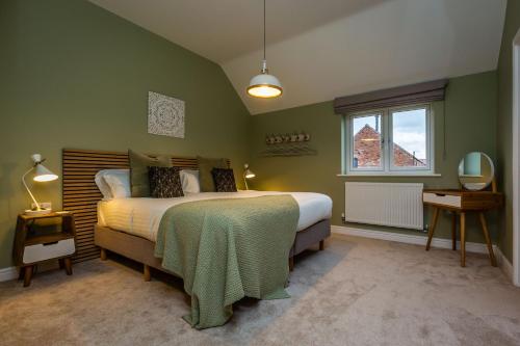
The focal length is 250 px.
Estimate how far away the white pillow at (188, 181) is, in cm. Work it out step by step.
Edge pixels: (189, 169), (189, 194)
True span ≈ 34.1 cm
Span in pixels = 194 − 169 = 25 px
Depth = focal length × true span ÷ span in pixels = 250 × 34.1 ÷ 25 = 341.0 cm
